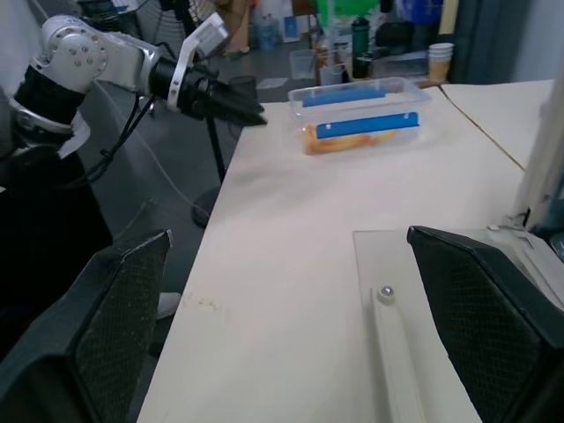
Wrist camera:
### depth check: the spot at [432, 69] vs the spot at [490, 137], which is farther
the spot at [432, 69]

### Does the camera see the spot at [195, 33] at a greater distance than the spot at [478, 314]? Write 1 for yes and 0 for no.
1

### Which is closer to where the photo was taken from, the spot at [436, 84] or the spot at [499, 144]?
the spot at [499, 144]

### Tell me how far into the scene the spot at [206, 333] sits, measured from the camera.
286 mm

